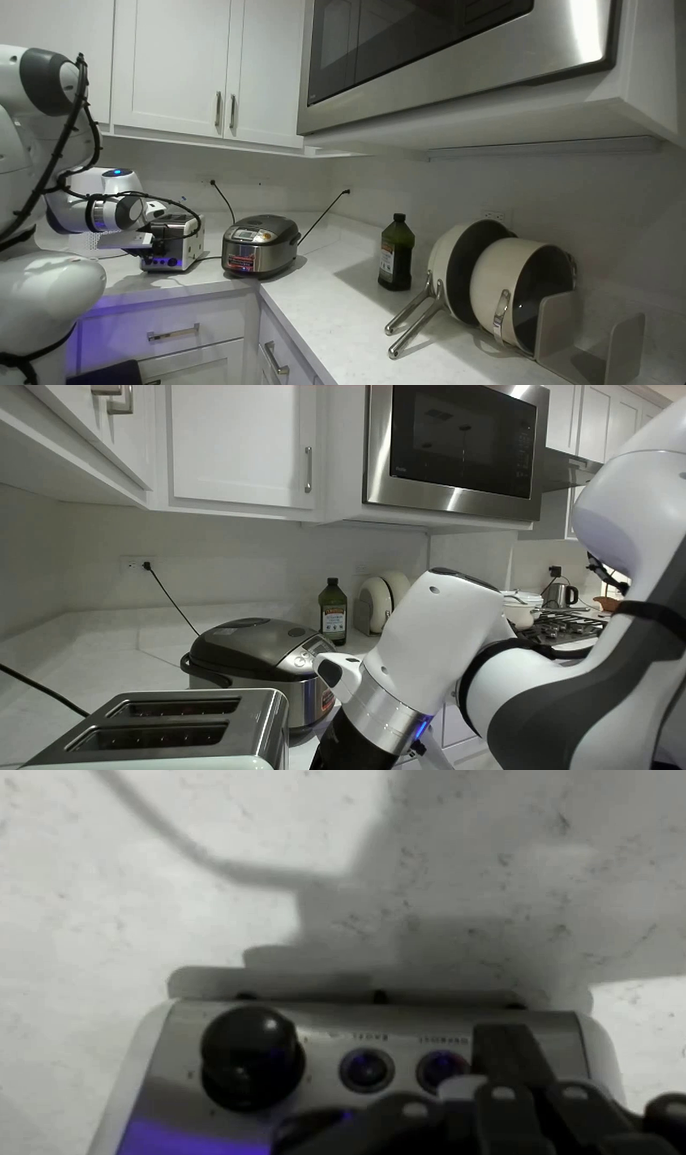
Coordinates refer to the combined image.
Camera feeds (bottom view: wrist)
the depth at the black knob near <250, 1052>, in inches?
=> Around 6.7 inches
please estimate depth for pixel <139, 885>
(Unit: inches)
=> Around 8.0 inches
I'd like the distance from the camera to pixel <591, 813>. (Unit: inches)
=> Around 6.7 inches
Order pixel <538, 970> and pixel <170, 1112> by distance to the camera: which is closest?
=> Pixel <170, 1112>
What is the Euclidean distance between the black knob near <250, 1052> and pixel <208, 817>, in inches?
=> Around 2.6 inches
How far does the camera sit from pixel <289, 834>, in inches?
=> Around 7.2 inches
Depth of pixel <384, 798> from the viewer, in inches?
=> Around 6.8 inches
